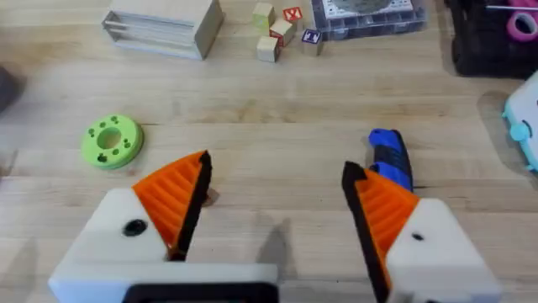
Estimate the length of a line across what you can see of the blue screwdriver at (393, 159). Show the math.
Actual size: about 4.5 cm
Edges: (372, 160), (408, 159)
Size in pixels = sqrt((408 - 372)^2 + (160 - 159)^2) = 36 px
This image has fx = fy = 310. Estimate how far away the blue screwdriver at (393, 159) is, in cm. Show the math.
Depth = focal length * actual size / size in pixels = 310 * 4.5 / 36 = 38.8 cm
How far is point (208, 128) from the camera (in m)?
0.486
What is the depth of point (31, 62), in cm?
57.5
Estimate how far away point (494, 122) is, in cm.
45.4
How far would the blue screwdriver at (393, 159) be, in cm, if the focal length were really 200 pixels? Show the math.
Depth = focal length * actual size / size in pixels = 200 * 4.5 / 36 = 25.0 cm
